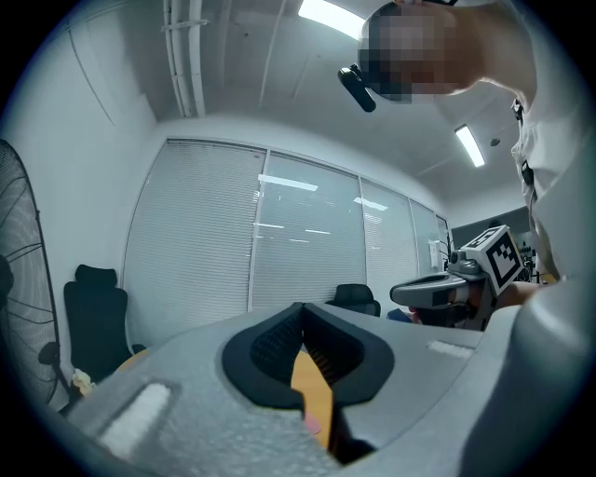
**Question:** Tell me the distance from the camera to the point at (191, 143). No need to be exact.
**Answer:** 3 feet

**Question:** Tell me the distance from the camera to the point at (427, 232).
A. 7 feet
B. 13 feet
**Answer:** A

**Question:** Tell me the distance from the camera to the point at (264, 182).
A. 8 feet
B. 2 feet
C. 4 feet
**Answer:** C

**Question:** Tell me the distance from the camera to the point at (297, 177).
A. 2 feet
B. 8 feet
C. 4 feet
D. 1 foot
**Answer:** C

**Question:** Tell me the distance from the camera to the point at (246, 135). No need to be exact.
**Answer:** 4 feet

